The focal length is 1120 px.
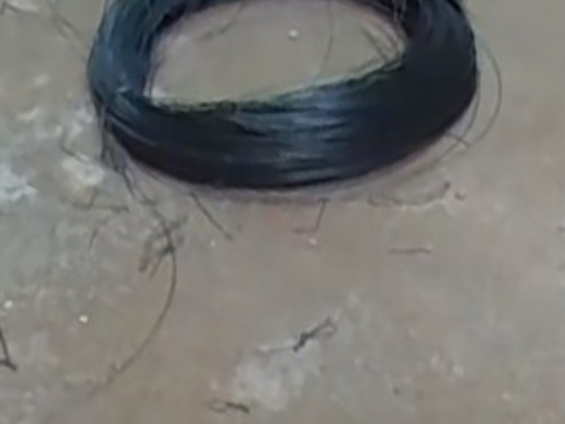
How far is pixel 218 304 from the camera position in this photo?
2.438 feet

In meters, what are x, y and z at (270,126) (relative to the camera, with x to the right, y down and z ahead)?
(-0.008, -0.059, 0.771)

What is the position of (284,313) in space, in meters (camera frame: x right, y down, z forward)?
(0.001, 0.065, 0.727)

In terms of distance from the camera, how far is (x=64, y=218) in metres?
0.80

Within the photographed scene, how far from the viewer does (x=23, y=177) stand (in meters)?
0.84

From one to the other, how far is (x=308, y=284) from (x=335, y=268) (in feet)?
0.07

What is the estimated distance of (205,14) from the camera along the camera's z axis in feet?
3.21

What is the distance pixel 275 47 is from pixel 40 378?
36.0 cm

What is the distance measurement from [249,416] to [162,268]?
0.14m

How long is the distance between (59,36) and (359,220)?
32.0cm

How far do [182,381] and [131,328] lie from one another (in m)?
0.06

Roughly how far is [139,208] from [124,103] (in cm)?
8.5

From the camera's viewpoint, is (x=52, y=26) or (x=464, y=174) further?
(x=52, y=26)

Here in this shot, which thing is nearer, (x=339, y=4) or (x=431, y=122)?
(x=431, y=122)

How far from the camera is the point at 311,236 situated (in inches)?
30.68

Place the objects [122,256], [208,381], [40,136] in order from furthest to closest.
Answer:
[40,136]
[122,256]
[208,381]

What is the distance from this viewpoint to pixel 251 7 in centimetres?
94.4

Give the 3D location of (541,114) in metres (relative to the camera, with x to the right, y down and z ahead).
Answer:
(0.195, -0.074, 0.835)

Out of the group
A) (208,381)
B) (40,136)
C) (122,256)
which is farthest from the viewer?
(40,136)

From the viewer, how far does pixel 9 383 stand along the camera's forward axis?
703 millimetres

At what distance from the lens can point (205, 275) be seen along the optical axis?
0.76 m

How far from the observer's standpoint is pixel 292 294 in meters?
0.74
